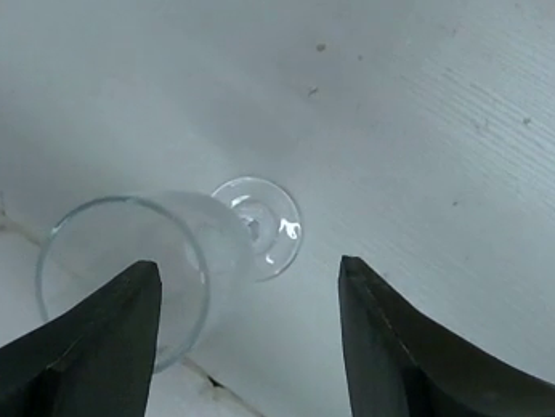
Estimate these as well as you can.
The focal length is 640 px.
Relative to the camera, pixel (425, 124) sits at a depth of 37.8 cm.
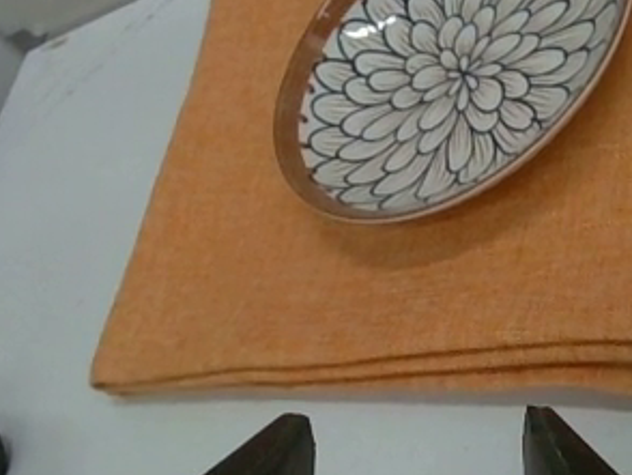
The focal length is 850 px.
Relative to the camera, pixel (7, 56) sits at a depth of 95.9 cm.
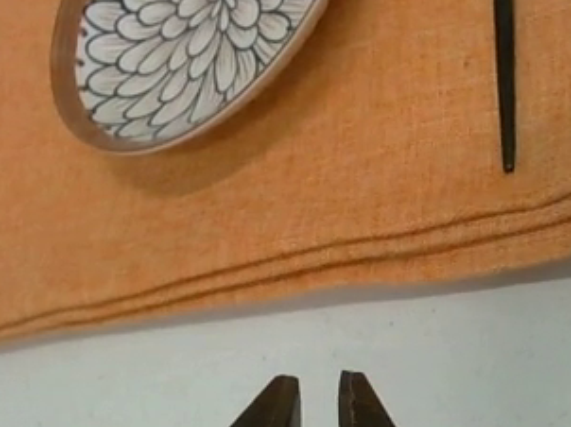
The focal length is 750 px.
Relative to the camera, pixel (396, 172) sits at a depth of 29.0 cm.
